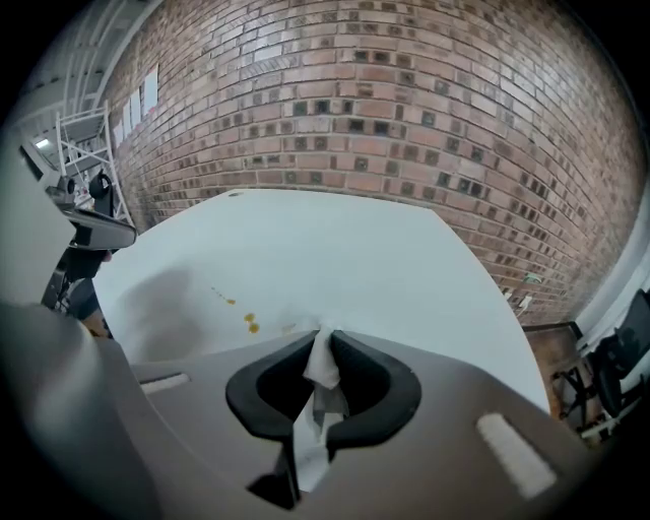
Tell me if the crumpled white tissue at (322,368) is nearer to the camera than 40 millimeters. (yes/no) no
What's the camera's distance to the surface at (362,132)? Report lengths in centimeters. 39.4 centimeters
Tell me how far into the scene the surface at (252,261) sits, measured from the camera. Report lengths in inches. 7.8 inches
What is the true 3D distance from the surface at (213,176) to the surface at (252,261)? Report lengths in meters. 0.695 meters
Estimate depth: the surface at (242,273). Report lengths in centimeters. 17.8 centimeters
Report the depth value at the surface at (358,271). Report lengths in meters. 0.192 meters
